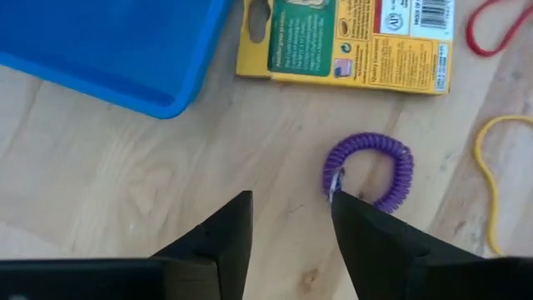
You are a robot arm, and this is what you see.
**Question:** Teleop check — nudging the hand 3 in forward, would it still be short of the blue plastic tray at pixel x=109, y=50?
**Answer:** No

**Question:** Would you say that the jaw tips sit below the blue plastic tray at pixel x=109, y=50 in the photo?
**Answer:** Yes

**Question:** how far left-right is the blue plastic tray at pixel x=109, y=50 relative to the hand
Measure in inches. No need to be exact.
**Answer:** 4 in to the left

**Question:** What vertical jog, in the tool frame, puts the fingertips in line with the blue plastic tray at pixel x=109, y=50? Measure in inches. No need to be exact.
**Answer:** 2 in up

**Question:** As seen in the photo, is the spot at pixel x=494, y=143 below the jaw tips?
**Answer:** No

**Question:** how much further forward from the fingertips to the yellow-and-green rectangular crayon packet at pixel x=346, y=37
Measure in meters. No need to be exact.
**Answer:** 0.06 m

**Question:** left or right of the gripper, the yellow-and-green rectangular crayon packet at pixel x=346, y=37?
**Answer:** Right

